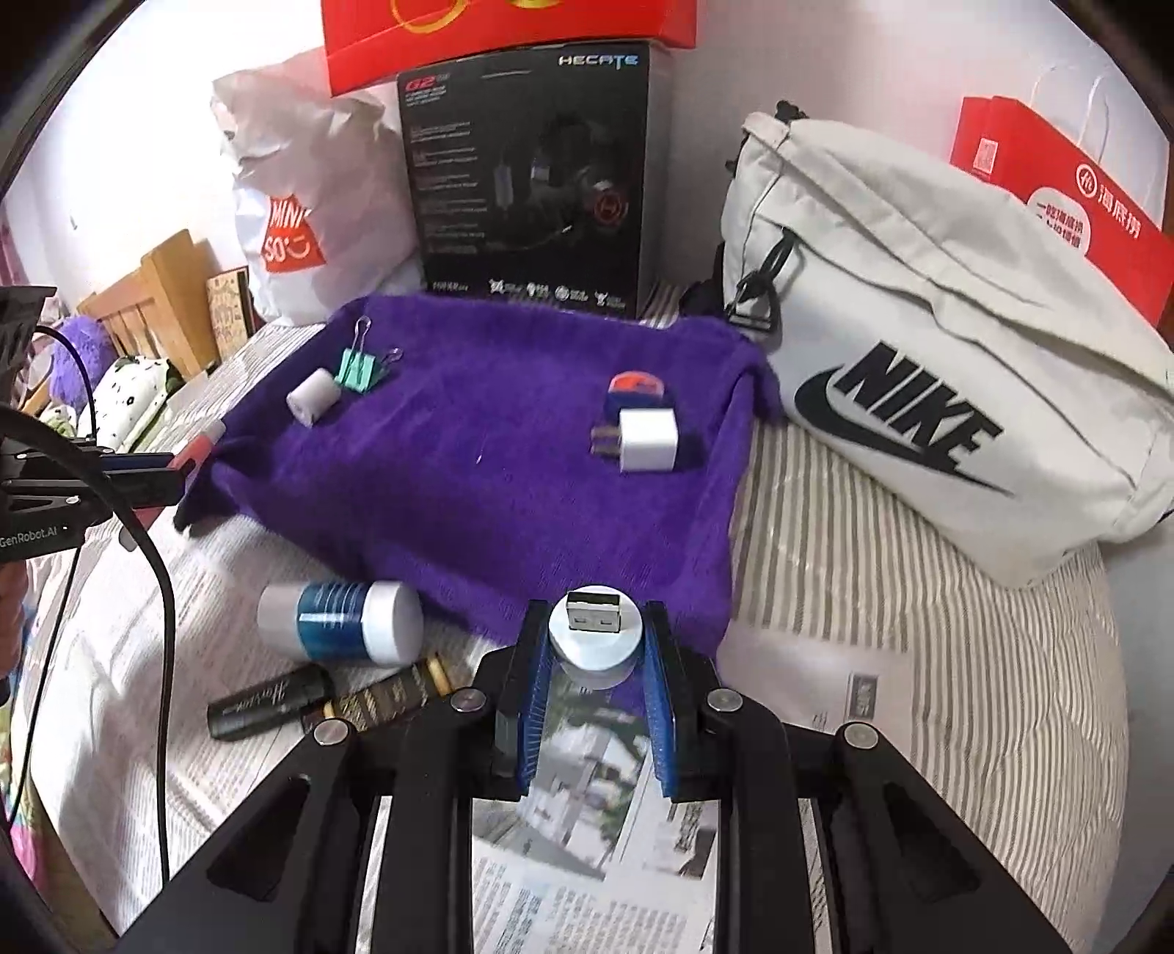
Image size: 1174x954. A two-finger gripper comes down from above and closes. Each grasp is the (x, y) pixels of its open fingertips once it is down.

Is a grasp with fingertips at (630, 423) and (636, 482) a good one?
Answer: Yes

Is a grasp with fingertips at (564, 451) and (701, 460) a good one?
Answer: Yes

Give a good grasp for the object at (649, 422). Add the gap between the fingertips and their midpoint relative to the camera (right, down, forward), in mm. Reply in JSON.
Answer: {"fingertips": [[576, 456], [689, 450]], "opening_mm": 62, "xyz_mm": [20, -25, 243]}

